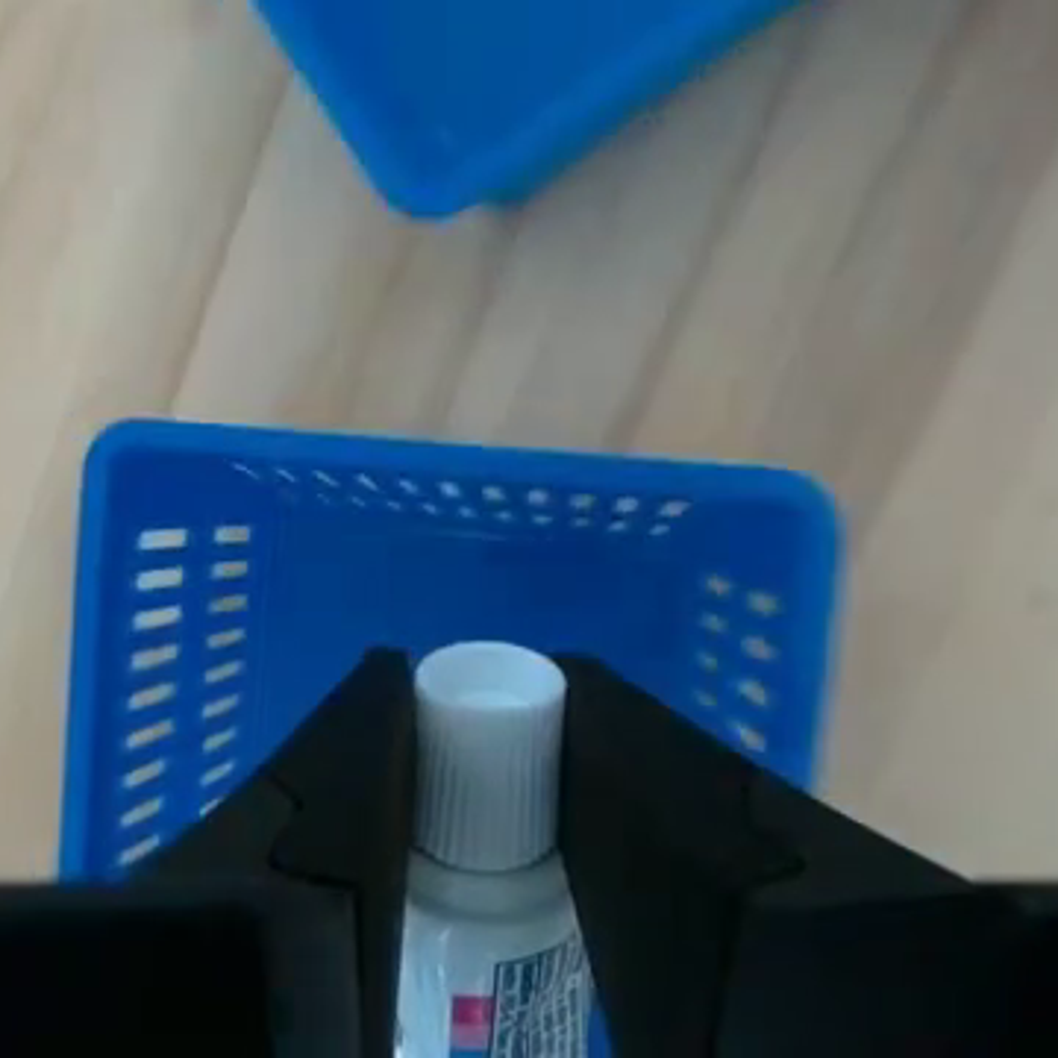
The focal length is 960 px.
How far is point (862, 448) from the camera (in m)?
0.177
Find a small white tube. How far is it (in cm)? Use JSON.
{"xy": [474, 886], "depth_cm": 9.3}
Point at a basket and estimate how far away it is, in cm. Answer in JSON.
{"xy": [448, 592], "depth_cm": 19.1}
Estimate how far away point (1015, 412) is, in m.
0.172
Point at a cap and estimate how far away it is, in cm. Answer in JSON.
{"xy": [489, 721], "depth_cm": 9.0}
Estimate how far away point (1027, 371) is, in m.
0.171
